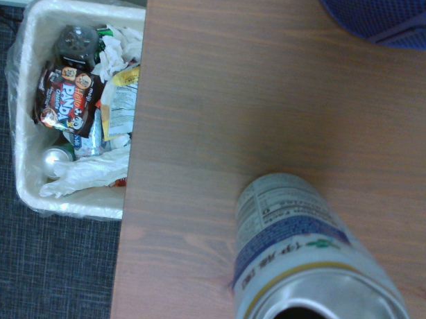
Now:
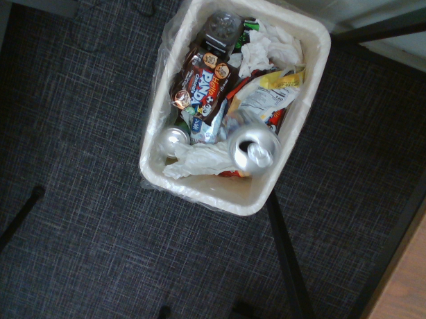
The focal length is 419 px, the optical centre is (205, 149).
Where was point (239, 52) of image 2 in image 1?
[97, 60]
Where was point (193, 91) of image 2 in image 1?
[57, 107]
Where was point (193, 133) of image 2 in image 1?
[76, 150]
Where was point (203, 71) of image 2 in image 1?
[63, 85]
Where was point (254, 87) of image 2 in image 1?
[111, 87]
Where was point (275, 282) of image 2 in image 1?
hidden
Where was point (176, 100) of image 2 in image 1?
[43, 120]
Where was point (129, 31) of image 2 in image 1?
hidden
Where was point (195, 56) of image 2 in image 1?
[52, 73]
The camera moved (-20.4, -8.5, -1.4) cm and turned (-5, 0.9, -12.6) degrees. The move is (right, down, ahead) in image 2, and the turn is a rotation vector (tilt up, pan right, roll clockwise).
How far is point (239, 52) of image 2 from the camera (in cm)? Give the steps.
Same point in image 1: (97, 60)
Lens distortion: small
With the camera's turn undone = (97, 60) rotated by (5, -0.9, 12.6) degrees = (114, -2)
Disparity in x = 114 - 239 = -125 px
Pixels from centre = 114 - 205 = -91 px
Depth = (focal length * move right - pixels from centre * move ahead) / disparity = (419 * (-20.4) - (-91) * (-1.4)) / (-125) = (-8547.6 - 127.4) / (-125) = -8675 / (-125) = 69.4 cm
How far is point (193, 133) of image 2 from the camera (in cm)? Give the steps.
Same point in image 1: (76, 150)
Lens distortion: small
With the camera's turn undone = (76, 150) rotated by (5, -0.9, 12.6) degrees = (75, 84)
Disparity in x = 75 - 193 = -118 px
Pixels from centre = 75 - 205 = -130 px
Depth = (focal length * move right - pixels from centre * move ahead) / disparity = (419 * (-20.4) - (-130) * (-1.4)) / (-118) = (-8547.6 - 182) / (-118) = -8729.6 / (-118) = 74.0 cm
